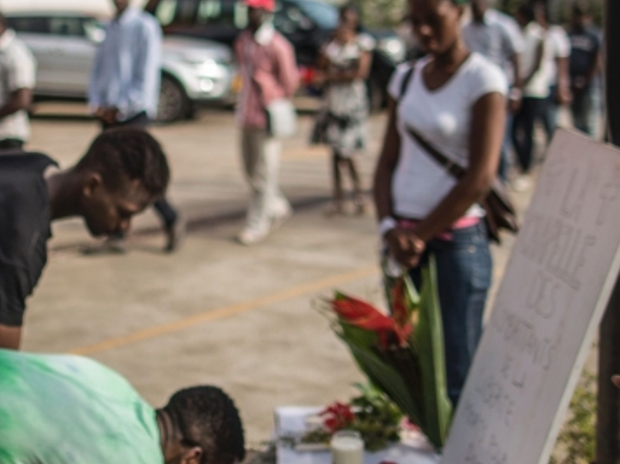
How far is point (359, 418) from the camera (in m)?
3.844
